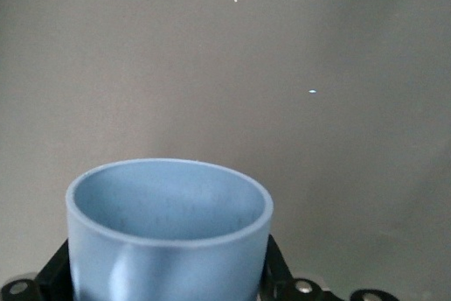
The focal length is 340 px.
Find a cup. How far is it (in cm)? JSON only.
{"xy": [155, 241], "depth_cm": 10.7}
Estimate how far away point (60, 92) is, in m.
0.51
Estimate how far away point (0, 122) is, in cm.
53.8
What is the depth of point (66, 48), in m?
0.48
